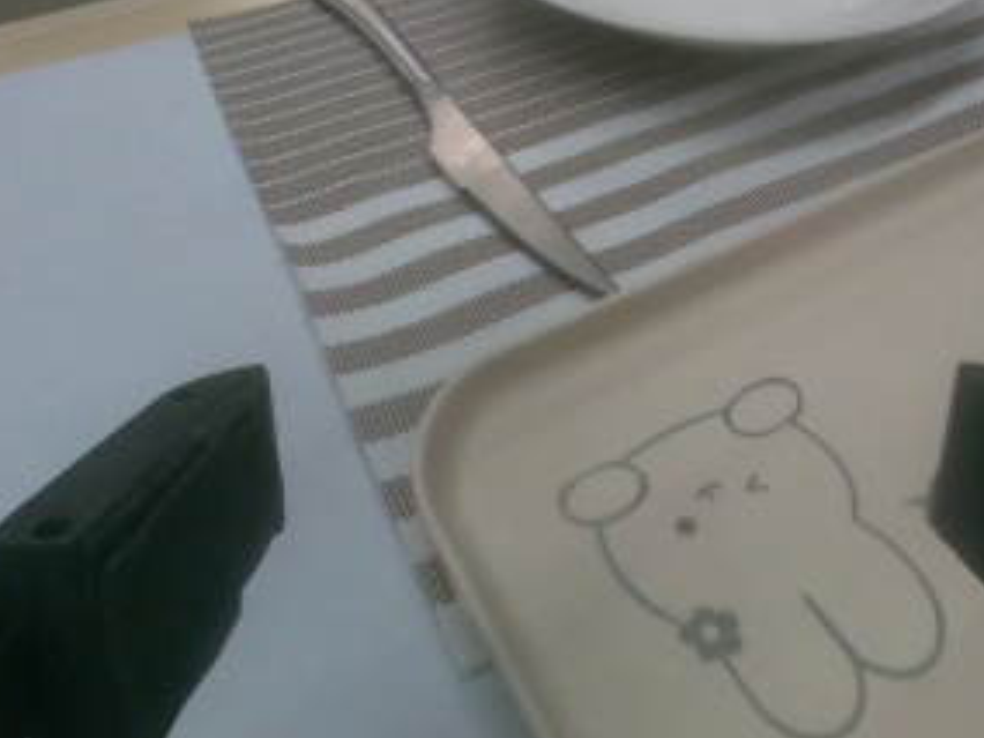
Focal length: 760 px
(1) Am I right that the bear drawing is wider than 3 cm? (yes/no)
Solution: yes
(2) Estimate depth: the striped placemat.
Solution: The striped placemat has a depth from the camera of 25.6 cm.
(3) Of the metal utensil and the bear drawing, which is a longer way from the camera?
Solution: Comparing the bear drawing and the metal utensil, the more distant object is the metal utensil.
